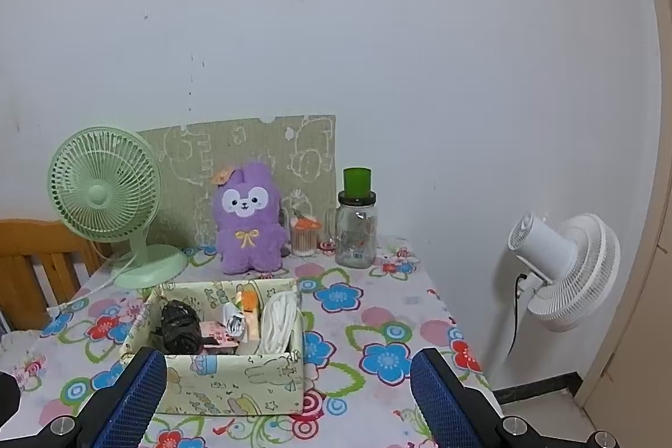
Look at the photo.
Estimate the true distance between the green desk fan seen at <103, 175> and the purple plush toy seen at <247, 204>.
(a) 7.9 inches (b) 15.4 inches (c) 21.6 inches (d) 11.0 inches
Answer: d
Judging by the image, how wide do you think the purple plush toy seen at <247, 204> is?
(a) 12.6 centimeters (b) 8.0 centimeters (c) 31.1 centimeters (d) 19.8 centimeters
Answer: a
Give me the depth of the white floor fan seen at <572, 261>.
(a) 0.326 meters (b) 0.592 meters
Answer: b
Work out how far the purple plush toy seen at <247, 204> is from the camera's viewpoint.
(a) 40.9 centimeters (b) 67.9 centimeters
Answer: b
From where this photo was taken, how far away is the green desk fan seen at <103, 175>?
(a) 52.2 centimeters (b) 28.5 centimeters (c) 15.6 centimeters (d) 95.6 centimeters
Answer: a
